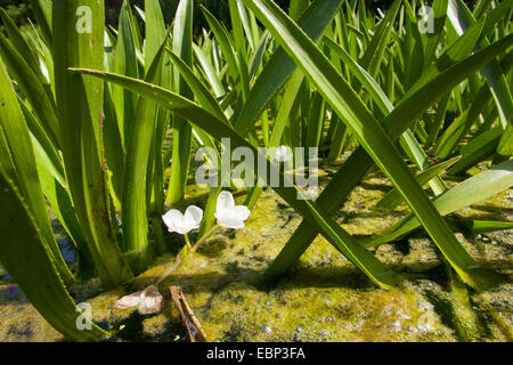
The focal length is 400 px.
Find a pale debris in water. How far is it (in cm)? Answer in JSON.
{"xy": [143, 300], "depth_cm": 30.9}
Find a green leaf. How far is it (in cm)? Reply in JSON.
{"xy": [284, 192], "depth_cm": 28.2}
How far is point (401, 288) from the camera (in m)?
0.309
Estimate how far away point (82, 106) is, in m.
0.253
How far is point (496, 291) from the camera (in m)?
0.294
